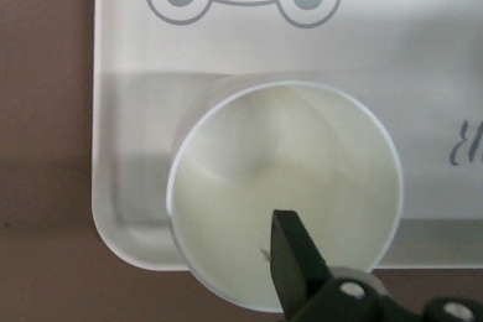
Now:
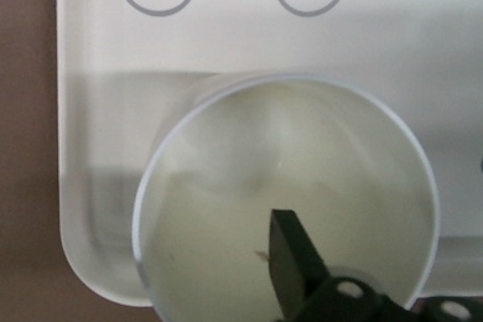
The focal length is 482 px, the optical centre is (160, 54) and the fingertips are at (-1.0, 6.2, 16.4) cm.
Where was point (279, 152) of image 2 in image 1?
[278, 143]
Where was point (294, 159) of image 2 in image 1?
[290, 148]
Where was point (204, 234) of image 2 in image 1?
[216, 209]
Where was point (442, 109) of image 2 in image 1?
[418, 110]
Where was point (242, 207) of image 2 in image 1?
[246, 189]
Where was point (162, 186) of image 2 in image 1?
[179, 168]
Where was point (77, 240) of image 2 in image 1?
[106, 214]
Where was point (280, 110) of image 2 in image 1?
[280, 107]
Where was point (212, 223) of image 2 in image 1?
[221, 200]
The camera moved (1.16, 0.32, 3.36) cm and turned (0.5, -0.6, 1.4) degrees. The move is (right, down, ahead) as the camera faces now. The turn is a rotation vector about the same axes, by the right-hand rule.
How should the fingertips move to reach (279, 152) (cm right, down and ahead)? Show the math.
In image 1: (278, 143)
Lens distortion: small
With the camera's turn undone = (278, 143) rotated by (-0.5, 0.6, -1.4) degrees = (286, 145)
Disparity in x = 286 − 279 = 7 px, too small to triangulate
Depth by eye ≈ 19.6 cm
Right of the camera = (x − centre x) × depth ÷ focal length = (279 − 160) × 19.6 ÷ 482 = 4.8 cm
Down from the camera = (y − centre y) × depth ÷ focal length = (152 − 54) × 19.6 ÷ 482 = 4.0 cm
Offset = (right, down, depth) − fingertips = (4.8, 4.0, 19.6) − (-1.0, 6.2, 16.4) = (5.8, -2.2, 3.2) cm
Between the fingers? no
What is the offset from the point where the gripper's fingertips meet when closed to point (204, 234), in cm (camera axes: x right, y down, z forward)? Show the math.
In image 1: (216, 209)
Lens distortion: small
With the camera's turn undone = (216, 209) rotated by (-0.5, 0.6, -1.4) degrees = (225, 212)
Disparity in y = 212 − 234 = -22 px
Pixels from centre = 212 − 54 = 158 px
Depth = (focal length × move down − pixels from centre × move ahead) ÷ disparity = (482 × 0.32 − 158 × 3.36) ÷ (-22) = (154.24 − 530.88) ÷ (-22) = -376.64 ÷ (-22) = 17.1 cm
Right of the camera = (x − centre x) × depth ÷ focal length = (204 − 160) × 17.1 ÷ 482 = 1.6 cm
Down from the camera = (y − centre y) × depth ÷ focal length = (234 − 54) × 17.1 ÷ 482 = 6.4 cm
Offset = (right, down, depth) − fingertips = (1.6, 6.4, 17.1) − (-1.0, 6.2, 16.4) = (2.6, 0.2, 0.7) cm
Between the fingers? maybe
